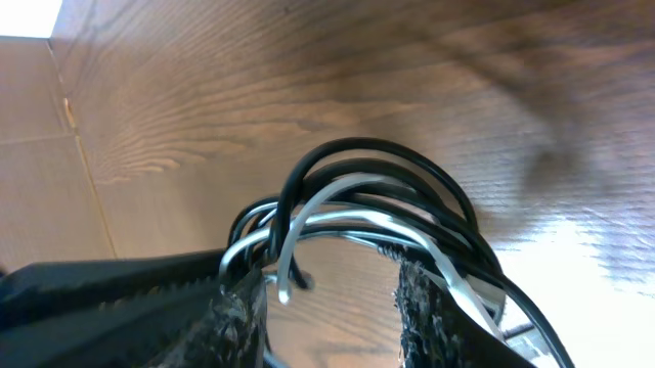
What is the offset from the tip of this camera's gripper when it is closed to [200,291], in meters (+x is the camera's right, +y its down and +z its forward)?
(-0.043, 0.004, 0.022)

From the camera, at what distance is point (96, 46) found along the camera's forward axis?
543mm

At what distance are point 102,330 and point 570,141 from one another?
19.5cm

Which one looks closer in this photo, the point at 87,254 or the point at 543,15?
the point at 543,15

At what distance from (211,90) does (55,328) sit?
281 mm

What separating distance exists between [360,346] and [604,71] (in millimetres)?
251

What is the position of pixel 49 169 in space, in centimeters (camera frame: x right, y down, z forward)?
(-61.5, -3.0, 73.6)

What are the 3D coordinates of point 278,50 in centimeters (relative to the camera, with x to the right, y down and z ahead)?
(-3.6, -10.4, 26.0)

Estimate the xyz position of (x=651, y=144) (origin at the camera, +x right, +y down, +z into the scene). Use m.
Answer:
(0.131, -0.015, 0.132)

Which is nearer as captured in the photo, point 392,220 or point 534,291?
point 392,220

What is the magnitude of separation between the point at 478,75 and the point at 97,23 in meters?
0.586

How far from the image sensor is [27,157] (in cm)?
71.0

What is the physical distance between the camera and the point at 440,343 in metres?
0.062

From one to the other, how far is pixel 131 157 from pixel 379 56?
0.507 meters

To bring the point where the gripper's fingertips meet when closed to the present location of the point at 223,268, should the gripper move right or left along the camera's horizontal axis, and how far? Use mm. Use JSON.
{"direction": "left", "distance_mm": 39}

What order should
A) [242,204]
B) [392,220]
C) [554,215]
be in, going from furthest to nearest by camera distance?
[242,204]
[554,215]
[392,220]

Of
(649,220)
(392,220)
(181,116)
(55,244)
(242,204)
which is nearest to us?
(392,220)

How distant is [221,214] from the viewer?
0.390 metres

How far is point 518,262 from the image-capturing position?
0.582 ft

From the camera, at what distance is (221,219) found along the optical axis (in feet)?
1.289

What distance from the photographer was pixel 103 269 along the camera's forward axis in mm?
120

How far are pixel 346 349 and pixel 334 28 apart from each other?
0.264 metres

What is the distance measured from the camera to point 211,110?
1.147 ft

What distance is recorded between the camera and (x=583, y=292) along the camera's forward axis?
0.526ft

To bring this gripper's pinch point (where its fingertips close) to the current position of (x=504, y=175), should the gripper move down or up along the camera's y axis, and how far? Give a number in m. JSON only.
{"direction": "up", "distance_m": 0.039}

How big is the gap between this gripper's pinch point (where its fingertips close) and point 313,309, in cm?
23.7

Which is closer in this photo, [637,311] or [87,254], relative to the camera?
[637,311]
